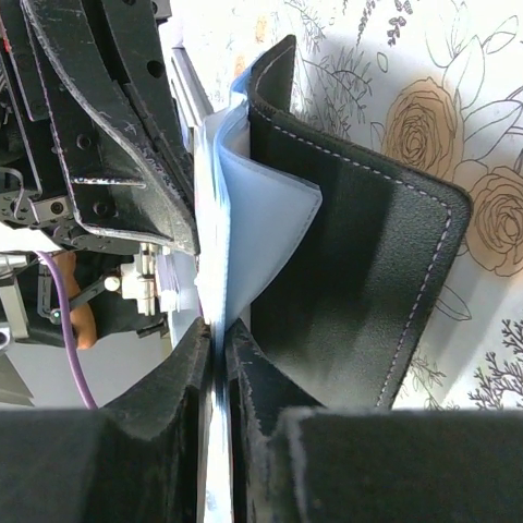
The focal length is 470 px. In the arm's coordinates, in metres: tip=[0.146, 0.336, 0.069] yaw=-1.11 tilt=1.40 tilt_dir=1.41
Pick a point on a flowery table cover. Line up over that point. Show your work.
Flowery table cover: at (510, 93)
Spot straight below the gripper: (290, 318)
Error right in the image ≈ 0.036 m
Error up in the image ≈ 0.066 m
Image right, in the arm's axes = (cos(yaw), sin(yaw)) = (cos(-1.11), sin(-1.11)) = (0.445, -0.896)
Image up, in the arm's axes = (-sin(yaw), cos(yaw)) = (0.896, 0.445)
Move = error right * image right + error up * image up = 0.036 * (0.445, -0.896) + 0.066 * (0.896, 0.445) = (0.075, -0.003) m
Goal = tip + move = (0.146, 0.336) + (0.075, -0.003) = (0.221, 0.333) m
Distance to move = sqrt(0.075^2 + (-0.003)^2) = 0.075 m
Lined up already (within 0.02 m)? 0.075 >= 0.02, so no
